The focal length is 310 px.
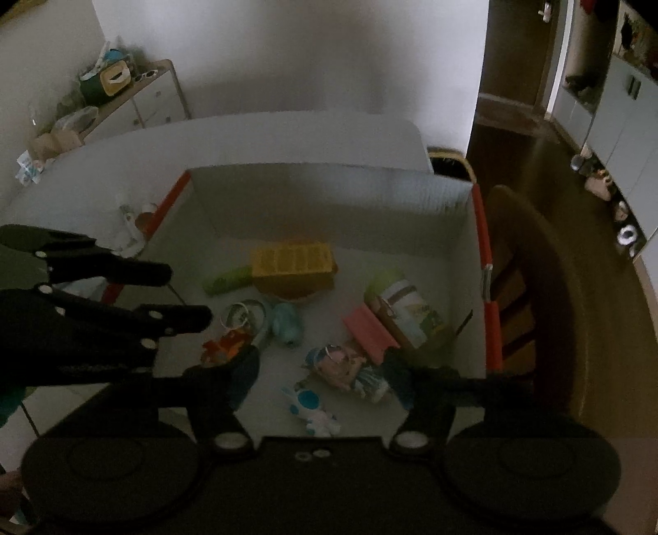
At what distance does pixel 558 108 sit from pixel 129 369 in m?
3.047

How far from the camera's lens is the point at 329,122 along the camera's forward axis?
497mm

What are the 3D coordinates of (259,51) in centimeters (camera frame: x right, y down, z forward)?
(-25.2, -90.4, 93.6)

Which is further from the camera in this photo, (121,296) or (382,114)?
(382,114)

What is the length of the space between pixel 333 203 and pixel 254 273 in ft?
0.319

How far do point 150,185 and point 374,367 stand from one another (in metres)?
0.472

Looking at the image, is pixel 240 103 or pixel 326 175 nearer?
pixel 326 175

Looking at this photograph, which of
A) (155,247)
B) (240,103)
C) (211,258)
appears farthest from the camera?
(240,103)

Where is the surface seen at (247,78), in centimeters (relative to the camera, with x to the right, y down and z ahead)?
(-31.7, -84.5, 104.6)

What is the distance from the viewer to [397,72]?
939mm

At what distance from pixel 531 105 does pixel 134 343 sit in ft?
10.528

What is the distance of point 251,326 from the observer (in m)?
0.269

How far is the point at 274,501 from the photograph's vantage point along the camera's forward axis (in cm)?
4.0

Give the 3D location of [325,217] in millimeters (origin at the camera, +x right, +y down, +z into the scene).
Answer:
(1, -63, 296)

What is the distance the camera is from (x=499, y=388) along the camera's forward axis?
0.076 m

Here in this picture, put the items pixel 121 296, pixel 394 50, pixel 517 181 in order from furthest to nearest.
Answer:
pixel 517 181 > pixel 394 50 > pixel 121 296

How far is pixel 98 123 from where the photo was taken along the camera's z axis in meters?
0.722

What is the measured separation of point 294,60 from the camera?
0.961m

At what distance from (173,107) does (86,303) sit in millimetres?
1381

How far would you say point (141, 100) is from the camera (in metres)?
0.883

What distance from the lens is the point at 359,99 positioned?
3.523 feet

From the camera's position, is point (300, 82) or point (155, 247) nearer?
point (155, 247)

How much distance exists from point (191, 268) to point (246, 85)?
44.74 inches
